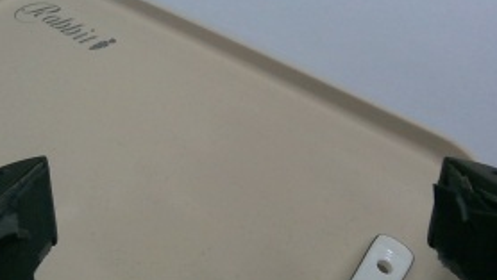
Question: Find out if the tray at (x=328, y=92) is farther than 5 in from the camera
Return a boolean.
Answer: true

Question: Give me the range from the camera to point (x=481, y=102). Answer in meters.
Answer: around 0.249 m

